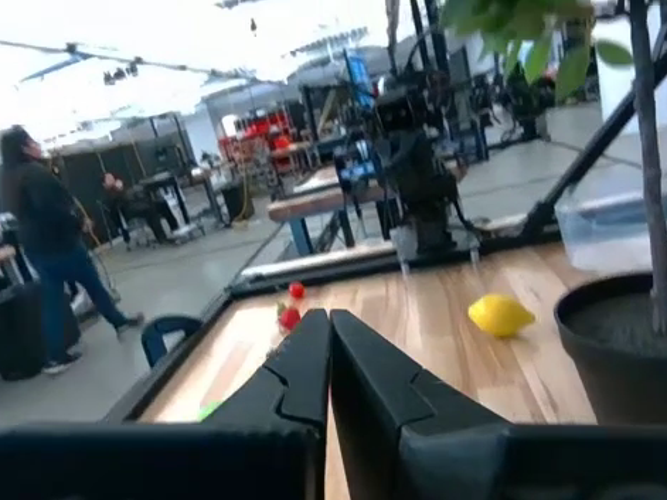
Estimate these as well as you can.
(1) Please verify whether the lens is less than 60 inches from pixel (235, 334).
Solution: yes
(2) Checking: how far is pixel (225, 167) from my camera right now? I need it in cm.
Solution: Around 488.8 centimetres.
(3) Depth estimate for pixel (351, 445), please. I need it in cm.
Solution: I'd say 8.2 centimetres.
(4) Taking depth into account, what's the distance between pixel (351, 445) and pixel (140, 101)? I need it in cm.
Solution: Somewhere around 523.0 centimetres.
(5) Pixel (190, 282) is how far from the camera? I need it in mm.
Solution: Roughly 3954 millimetres from the viewpoint.
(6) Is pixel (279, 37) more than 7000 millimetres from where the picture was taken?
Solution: no
